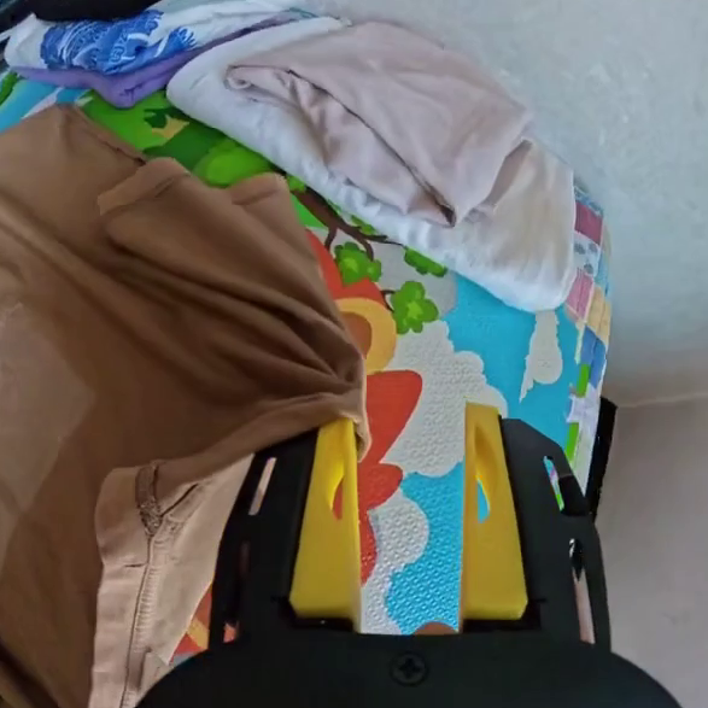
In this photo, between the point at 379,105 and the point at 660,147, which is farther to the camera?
the point at 660,147

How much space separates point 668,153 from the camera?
36.8 cm

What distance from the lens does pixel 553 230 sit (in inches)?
12.37

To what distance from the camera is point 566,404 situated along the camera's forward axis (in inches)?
13.78

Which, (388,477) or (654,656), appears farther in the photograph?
(654,656)

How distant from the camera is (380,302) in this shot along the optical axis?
0.32 metres

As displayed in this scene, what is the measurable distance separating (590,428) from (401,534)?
0.29m

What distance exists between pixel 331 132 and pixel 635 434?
62.67 inches

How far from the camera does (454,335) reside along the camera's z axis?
0.33 m

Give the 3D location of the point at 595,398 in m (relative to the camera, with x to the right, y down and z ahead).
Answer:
(0.322, 0.051, 0.378)

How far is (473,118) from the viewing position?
303 mm

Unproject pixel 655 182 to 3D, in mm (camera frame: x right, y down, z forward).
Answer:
(529, -349, 429)

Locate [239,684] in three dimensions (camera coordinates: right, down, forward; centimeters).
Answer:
(-2.1, 5.1, 3.6)

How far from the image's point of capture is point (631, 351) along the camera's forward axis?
885mm

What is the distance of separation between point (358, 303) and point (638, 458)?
4.829 feet

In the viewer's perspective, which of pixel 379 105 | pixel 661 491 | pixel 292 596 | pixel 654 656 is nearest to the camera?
pixel 292 596

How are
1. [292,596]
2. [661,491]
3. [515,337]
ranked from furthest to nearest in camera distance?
[661,491], [515,337], [292,596]

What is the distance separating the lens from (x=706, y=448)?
2.479ft

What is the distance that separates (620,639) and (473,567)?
148.4 cm

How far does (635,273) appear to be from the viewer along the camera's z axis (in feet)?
2.08

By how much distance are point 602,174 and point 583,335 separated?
365 mm

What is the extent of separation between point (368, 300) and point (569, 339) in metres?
0.27

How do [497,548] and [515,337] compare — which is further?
[515,337]
